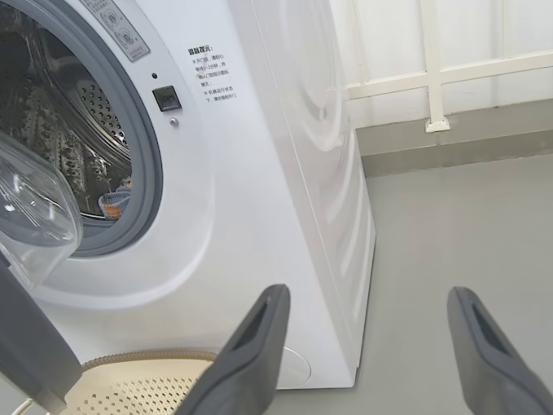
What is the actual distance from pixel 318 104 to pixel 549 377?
0.491m

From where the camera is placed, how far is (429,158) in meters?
1.081

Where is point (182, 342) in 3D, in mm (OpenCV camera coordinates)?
(-131, 193, 590)

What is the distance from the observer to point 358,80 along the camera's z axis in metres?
1.152

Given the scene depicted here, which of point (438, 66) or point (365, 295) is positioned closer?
point (365, 295)

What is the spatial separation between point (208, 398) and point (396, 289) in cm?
71.4

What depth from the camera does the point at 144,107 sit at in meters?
0.428

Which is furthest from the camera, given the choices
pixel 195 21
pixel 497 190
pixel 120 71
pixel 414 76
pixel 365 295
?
pixel 414 76

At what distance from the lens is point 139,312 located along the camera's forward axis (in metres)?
0.575

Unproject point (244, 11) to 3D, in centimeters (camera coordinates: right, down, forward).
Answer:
(-2.5, -16.9, 36.3)

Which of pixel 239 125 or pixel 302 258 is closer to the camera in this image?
pixel 239 125

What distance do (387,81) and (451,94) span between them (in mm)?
235

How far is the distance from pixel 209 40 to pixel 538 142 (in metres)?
0.978

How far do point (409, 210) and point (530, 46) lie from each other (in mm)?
576

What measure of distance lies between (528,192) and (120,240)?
2.831ft

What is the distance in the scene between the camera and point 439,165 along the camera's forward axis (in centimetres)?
109.4

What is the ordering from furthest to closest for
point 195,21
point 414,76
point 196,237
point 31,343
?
point 414,76 → point 196,237 → point 195,21 → point 31,343

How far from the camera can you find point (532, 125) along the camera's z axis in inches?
39.41

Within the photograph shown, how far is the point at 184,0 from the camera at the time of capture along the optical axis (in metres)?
0.347

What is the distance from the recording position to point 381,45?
109.0 centimetres

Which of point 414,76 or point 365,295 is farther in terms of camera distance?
point 414,76

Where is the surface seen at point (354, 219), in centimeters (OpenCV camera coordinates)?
(13.4, 2.0, 67.1)

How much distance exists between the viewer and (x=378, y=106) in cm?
120.4
